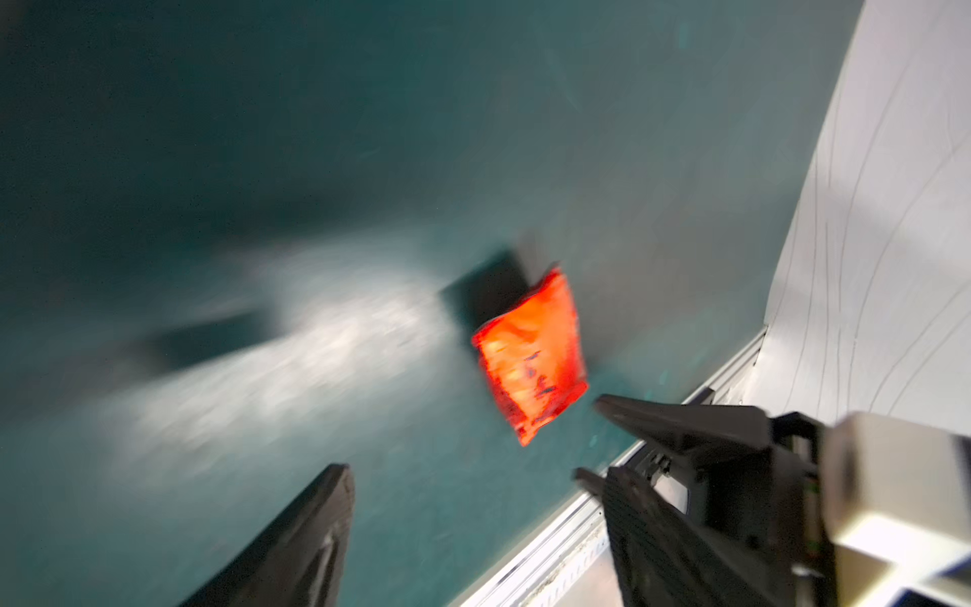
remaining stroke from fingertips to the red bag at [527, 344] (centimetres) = 7.4
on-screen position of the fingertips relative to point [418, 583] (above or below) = above
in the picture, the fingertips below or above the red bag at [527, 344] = below
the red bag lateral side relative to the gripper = right
